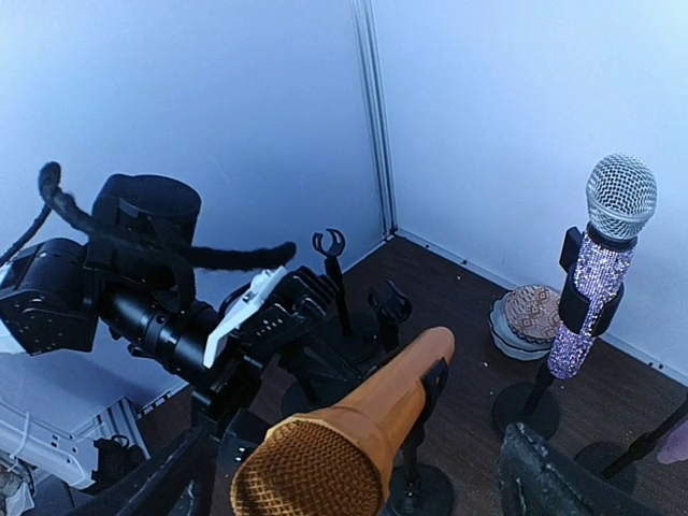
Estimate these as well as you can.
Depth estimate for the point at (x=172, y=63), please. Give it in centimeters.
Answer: 44
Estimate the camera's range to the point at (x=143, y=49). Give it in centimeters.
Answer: 40
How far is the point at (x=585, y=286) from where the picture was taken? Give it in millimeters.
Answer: 237
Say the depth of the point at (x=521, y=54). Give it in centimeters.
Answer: 45
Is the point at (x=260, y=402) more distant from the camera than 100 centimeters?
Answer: nope
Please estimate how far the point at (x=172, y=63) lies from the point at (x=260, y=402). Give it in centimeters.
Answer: 55
